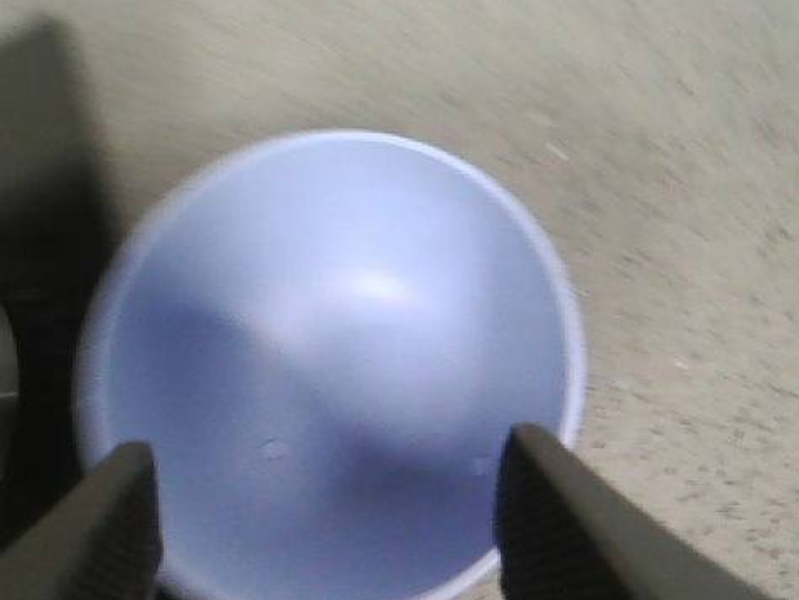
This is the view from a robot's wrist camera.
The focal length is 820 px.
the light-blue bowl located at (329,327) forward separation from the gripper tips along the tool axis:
185 millimetres.
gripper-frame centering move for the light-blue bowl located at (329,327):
Right by 2 millimetres / down by 59 millimetres.
